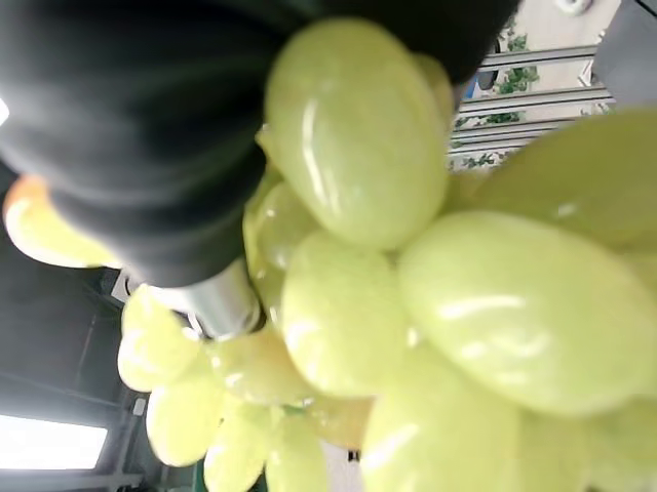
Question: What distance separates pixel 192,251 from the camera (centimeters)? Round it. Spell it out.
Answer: six centimetres

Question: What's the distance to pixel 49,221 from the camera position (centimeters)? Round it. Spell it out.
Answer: eight centimetres

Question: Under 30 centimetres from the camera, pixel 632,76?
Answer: no

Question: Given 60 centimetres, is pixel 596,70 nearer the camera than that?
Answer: no

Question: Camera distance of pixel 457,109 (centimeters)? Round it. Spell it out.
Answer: six centimetres

